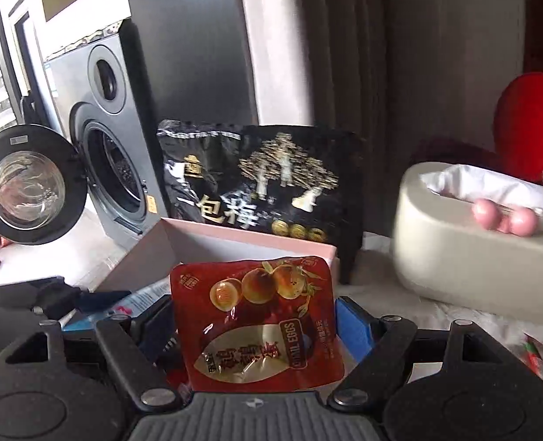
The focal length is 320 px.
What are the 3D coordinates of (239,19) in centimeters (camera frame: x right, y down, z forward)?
(-3.9, -26.0, 36.4)

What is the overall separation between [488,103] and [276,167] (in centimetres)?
49.9

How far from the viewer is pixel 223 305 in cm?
12.8

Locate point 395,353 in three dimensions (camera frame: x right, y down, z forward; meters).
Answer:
(0.031, 0.033, 0.072)

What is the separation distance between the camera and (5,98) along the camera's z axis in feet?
4.43

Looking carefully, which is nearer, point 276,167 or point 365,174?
point 365,174

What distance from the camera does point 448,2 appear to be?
44.4 centimetres

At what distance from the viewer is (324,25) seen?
351 millimetres

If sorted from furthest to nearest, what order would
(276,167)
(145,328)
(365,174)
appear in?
1. (276,167)
2. (365,174)
3. (145,328)

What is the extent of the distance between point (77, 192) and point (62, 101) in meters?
0.36

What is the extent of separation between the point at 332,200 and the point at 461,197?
12.9 cm

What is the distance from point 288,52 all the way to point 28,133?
104.7 cm

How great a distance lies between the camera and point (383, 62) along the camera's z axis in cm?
56.1

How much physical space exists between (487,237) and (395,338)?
20.9 centimetres

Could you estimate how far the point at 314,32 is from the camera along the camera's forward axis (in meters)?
0.32

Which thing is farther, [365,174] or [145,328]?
[365,174]

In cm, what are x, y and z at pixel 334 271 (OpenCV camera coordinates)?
(5.5, 4.4, 27.9)

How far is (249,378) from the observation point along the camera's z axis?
116 millimetres

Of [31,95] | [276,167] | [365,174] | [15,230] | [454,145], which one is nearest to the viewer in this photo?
[365,174]

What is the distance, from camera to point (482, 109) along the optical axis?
0.52 metres

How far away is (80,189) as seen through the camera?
1094 mm

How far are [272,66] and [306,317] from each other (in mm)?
319

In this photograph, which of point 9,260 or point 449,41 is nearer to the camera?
point 449,41
